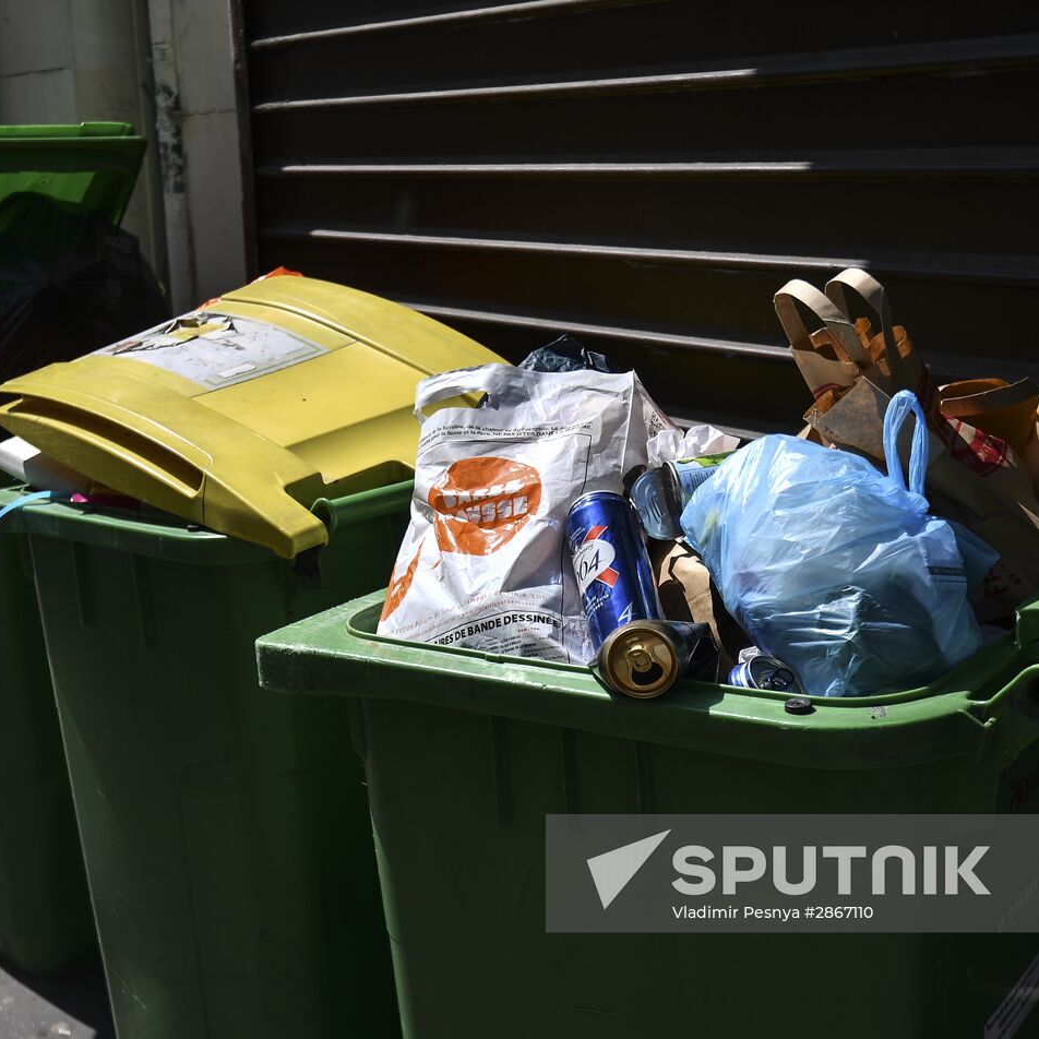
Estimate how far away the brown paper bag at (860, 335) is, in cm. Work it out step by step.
Edges: (775, 293), (925, 401)
Physical size ≈ 27.9 cm
Size in the image = √((925 − 775)² + (401 − 293)²) = 185 px
Focal length ≈ 1370 px
Distance = focal length × physical size ÷ size in the image = 1370 × 27.9 ÷ 185 = 206.6 cm
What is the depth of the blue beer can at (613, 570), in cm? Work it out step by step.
Edges: (593, 491), (625, 624)
Physical size ≈ 18.8 cm
Size in the image = √((625 − 593)² + (624 − 491)²) = 137 px
Distance = focal length × physical size ÷ size in the image = 1370 × 18.8 ÷ 137 = 188.0 cm
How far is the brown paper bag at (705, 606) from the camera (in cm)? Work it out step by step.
Edges: (649, 542), (726, 675)
Physical size ≈ 21.7 cm
Size in the image = √((726 − 649)² + (675 − 542)²) = 154 px
Distance = focal length × physical size ÷ size in the image = 1370 × 21.7 ÷ 154 = 193.0 cm
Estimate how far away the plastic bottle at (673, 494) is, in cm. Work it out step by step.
Edges: (705, 456), (657, 540)
Physical size ≈ 14.7 cm
Size in the image = √((705 − 657)² + (540 − 456)²) = 97 px
Distance = focal length × physical size ÷ size in the image = 1370 × 14.7 ÷ 97 = 207.6 cm
